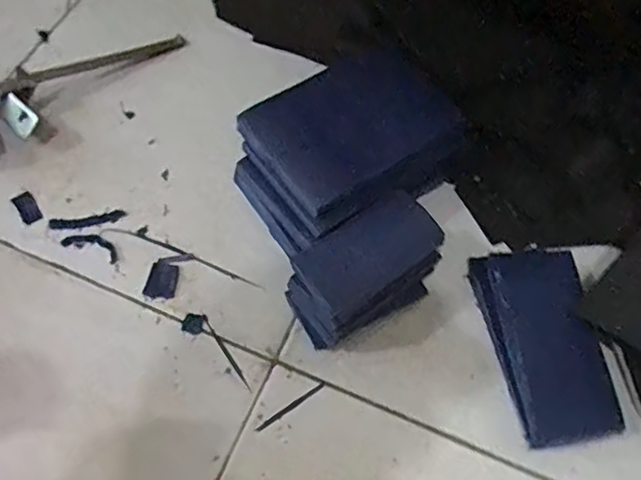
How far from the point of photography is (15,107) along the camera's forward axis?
0.612 metres

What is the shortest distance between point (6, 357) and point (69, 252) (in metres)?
0.110

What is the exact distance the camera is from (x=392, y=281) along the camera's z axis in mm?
527

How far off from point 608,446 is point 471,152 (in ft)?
1.035

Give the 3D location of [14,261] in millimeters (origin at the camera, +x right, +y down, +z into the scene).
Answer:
(-288, 20, 583)

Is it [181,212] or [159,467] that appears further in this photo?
[181,212]

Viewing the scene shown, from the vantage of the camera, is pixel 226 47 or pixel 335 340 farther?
pixel 226 47

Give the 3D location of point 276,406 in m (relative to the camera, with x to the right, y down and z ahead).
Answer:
(-0.039, 0.147, 0.542)

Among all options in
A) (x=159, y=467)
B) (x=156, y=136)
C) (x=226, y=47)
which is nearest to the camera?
(x=159, y=467)

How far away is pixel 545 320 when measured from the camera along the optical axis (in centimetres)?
56.5

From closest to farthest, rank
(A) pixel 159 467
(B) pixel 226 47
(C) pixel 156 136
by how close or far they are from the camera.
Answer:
(A) pixel 159 467 → (C) pixel 156 136 → (B) pixel 226 47

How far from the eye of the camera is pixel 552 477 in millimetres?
529

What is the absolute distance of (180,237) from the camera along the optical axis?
60.4 centimetres

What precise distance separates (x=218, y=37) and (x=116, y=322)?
14.51 inches

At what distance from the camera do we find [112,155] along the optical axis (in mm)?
652

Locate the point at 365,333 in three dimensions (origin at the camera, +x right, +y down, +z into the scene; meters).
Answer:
(0.042, 0.089, 0.578)

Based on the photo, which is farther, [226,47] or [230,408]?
[226,47]

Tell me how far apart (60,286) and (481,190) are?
17.21 inches

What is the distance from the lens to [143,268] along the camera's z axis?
58.3 cm

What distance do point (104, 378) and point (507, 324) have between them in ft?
1.217

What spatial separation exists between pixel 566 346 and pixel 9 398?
49.9 centimetres

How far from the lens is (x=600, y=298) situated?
557 mm

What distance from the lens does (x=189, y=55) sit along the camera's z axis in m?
0.710
